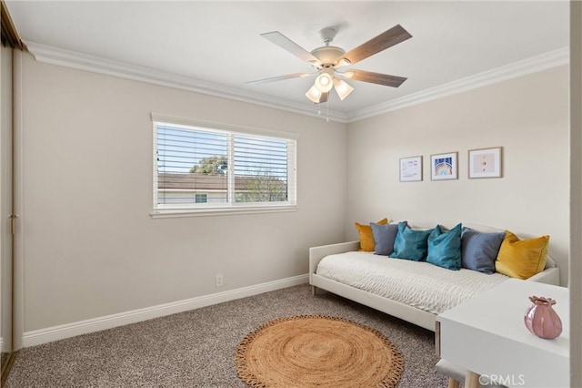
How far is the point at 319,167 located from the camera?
439 cm

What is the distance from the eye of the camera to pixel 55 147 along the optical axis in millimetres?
2623

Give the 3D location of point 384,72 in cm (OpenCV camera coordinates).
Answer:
(94, -122, 304)

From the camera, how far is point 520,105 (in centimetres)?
295

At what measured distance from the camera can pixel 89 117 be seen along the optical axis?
9.07ft

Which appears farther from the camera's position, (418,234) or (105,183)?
(418,234)

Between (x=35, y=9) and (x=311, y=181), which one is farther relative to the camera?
(x=311, y=181)

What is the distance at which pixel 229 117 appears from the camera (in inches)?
142

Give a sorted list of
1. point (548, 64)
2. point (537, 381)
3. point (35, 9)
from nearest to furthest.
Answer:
point (537, 381) < point (35, 9) < point (548, 64)

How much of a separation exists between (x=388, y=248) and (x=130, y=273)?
9.26ft

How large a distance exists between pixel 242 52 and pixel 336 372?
266cm

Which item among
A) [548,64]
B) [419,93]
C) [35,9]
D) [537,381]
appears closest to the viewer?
[537,381]

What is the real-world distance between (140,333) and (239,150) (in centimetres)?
219

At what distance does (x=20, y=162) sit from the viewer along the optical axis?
2.47m

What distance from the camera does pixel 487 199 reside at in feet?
10.5

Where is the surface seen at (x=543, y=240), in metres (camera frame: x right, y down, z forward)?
(2.17, 0.40, 2.59)

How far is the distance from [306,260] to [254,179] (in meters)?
1.36

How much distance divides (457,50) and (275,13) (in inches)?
64.3

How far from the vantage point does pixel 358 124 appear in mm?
4570

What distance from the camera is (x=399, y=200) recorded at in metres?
4.02

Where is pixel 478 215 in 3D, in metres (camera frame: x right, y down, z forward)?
(2.03, 0.23, 3.26)

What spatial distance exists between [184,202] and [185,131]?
2.59ft

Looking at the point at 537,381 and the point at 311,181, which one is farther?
the point at 311,181
